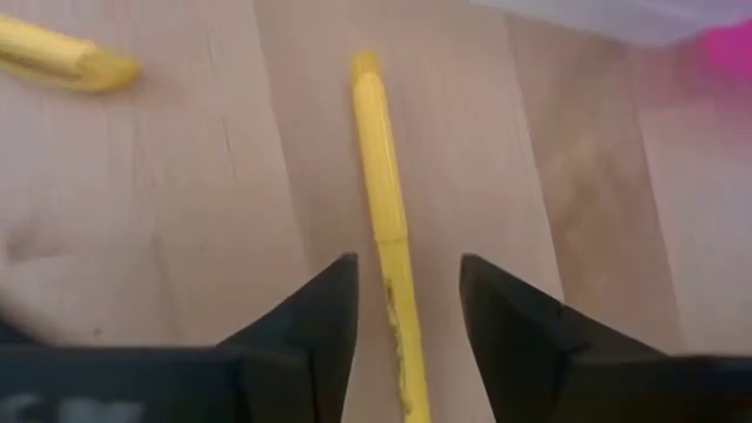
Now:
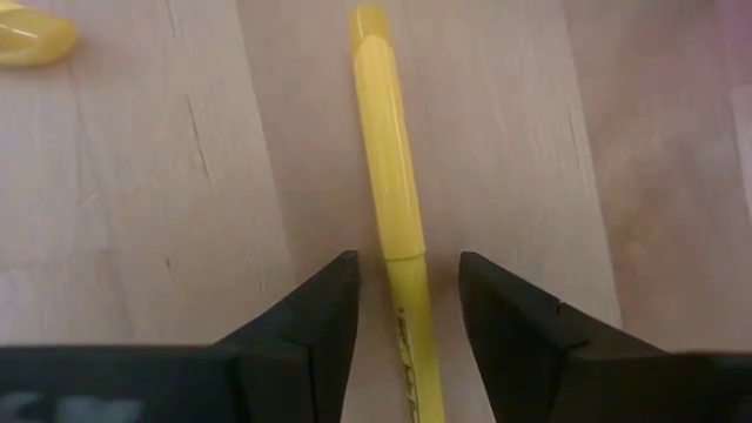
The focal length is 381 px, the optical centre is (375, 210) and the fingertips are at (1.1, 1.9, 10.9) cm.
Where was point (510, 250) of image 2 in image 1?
[476, 237]
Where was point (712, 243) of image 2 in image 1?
[630, 232]
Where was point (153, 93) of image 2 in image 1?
[195, 115]
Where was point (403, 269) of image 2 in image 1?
[391, 250]
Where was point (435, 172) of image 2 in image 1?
[416, 176]
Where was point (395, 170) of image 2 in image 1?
[384, 174]
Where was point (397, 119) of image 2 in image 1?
[386, 135]
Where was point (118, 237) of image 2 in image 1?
[163, 227]
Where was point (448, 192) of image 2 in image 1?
[426, 192]
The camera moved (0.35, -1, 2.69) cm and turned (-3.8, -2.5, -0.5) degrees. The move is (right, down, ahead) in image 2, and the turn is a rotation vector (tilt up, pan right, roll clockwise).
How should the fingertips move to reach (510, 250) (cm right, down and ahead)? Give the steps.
In image 1: (476, 237)
Lens distortion: small
With the camera's turn undone = (476, 237) rotated by (3.8, 2.5, 0.5) degrees = (494, 213)
Parallax in y = 213 - 250 = -37 px
Pixels from centre = 213 - 210 = 3 px
Depth = (focal length * move down - pixels from centre * move ahead) / parallax = (381 * (-1) - 3 * 2.69) / (-37) = (-381 - 8.07) / (-37) = -389.07 / (-37) = 10.5 cm
Right of the camera = (x - centre x) * depth / focal length = (510 - 375) * 10.5 / 381 = 3.7 cm
Down from the camera = (y - centre y) * depth / focal length = (250 - 210) * 10.5 / 381 = 1.1 cm
Offset = (right, down, depth) - fingertips = (3.7, 1.1, 10.5) - (1.1, 1.9, 10.9) = (2.6, -0.8, -0.4) cm
Between the fingers? maybe
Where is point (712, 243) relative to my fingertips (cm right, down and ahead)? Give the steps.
In image 1: (630, 232)
Lens distortion: small
With the camera's turn undone = (630, 232) rotated by (3.8, 2.5, 0.5) degrees = (654, 209)
Parallax in x = 654 - 712 = -58 px
Pixels from centre = 654 - 375 = 279 px
Depth = (focal length * move right - pixels from centre * move ahead) / parallax = (381 * 0.35 - 279 * 2.69) / (-58) = (133.35 - 750.51) / (-58) = -617.16 / (-58) = 10.6 cm
Right of the camera ≈ 9.5 cm
Down from the camera ≈ 1.0 cm
Offset = (right, down, depth) - fingertips = (9.5, 1.0, 10.6) - (1.1, 1.9, 10.9) = (8.4, -0.9, -0.3) cm
Between the fingers? no
